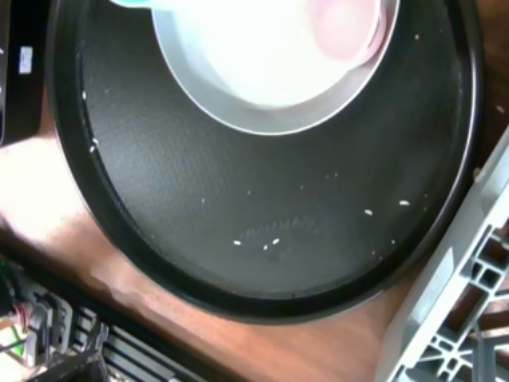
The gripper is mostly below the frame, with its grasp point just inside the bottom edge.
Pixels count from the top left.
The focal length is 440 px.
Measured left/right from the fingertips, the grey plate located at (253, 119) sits 48 millimeters left.
